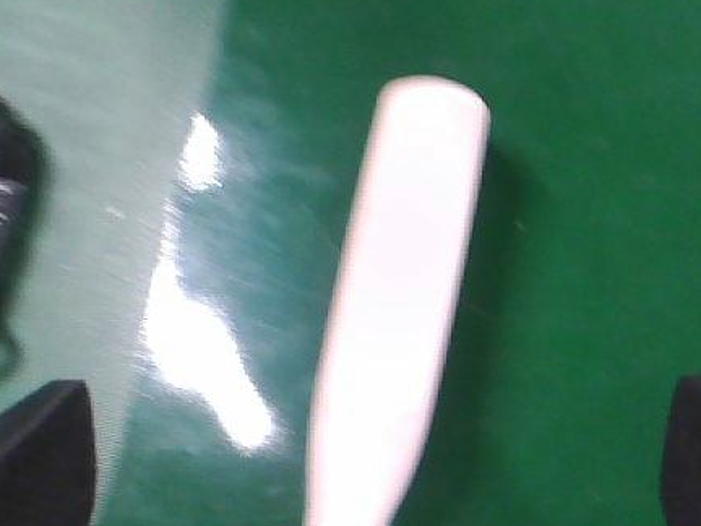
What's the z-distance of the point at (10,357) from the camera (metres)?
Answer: That's 0.335 metres.
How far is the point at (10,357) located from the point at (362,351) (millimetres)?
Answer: About 159 millimetres, straight-line.
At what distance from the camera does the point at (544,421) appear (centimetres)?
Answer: The point at (544,421) sits about 30.8 centimetres away.
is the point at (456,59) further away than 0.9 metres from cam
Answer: No
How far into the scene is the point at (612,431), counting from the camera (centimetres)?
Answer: The depth is 30.4 centimetres.
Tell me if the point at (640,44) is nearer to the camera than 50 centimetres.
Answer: Yes
